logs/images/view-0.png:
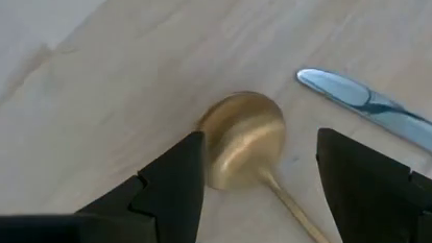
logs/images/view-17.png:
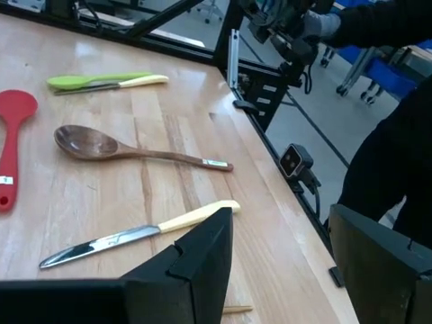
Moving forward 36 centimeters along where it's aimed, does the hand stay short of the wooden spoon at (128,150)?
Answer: No.
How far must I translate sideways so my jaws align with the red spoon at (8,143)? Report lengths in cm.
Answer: Left 27.6 centimeters.
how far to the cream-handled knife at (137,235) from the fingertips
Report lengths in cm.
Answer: ~23.3 centimeters.
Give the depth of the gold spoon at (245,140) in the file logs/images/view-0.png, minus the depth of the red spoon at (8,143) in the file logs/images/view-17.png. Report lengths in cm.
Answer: -16.0 centimeters.
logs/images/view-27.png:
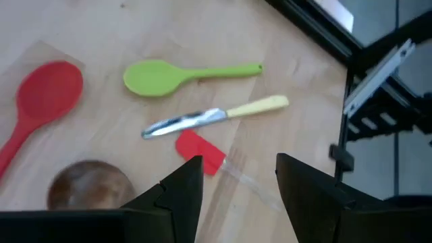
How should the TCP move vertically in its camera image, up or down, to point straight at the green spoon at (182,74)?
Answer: Up.
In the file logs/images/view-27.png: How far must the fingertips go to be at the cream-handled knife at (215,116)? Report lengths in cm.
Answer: ~16.9 centimeters.
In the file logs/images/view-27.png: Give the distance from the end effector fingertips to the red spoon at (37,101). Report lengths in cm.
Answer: ~19.1 centimeters.
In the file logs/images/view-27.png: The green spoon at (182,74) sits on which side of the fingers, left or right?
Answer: Left.
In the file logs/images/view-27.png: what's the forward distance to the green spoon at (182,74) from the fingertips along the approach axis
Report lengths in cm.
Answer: ~16.8 centimeters.
